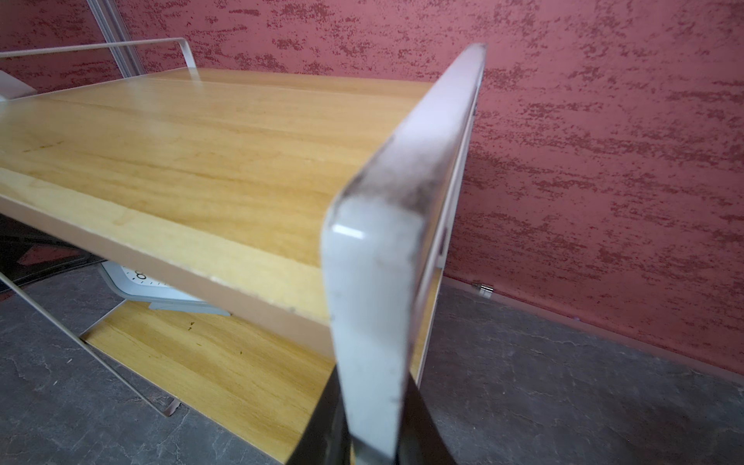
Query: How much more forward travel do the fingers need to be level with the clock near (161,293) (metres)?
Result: ~0.135 m
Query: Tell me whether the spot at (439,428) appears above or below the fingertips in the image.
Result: Below
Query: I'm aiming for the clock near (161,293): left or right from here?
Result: Left
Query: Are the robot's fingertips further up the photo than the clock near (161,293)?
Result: No
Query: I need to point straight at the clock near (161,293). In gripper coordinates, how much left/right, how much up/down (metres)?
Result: 0.201 m left and 0.077 m down
